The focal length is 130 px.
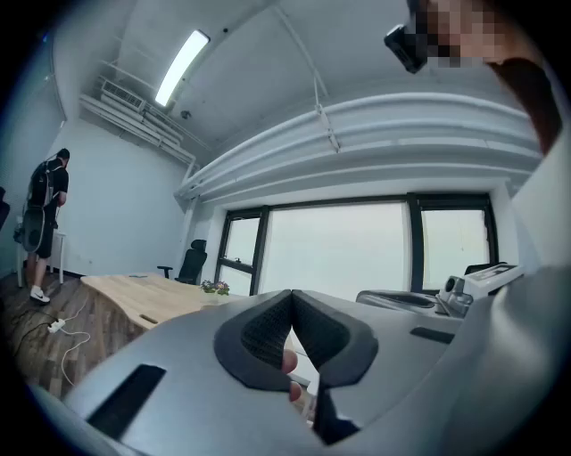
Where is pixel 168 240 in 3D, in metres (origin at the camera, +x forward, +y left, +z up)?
(2.196, 2.426, -0.257)

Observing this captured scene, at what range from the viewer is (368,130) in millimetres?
721

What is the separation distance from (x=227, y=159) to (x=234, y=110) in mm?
1401

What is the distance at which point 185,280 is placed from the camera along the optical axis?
1355 millimetres

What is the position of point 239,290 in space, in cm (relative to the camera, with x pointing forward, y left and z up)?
(180.3, 70.9, -93.2)

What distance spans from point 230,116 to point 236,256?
2.387 m

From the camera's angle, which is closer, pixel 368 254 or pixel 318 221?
pixel 368 254

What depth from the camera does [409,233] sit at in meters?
0.942

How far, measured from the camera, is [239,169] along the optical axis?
4.472 feet

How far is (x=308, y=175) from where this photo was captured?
4.176 ft

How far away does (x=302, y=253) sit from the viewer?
1499 millimetres

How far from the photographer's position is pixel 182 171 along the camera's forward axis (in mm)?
2372

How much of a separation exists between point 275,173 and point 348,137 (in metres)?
0.860

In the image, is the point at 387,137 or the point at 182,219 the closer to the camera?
the point at 387,137

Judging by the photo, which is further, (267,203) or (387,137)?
(267,203)

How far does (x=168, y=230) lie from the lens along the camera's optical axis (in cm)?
220.1

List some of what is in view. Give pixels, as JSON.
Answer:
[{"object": "ceiling strip light", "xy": [180, 68]}]

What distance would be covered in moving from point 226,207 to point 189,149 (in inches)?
63.66
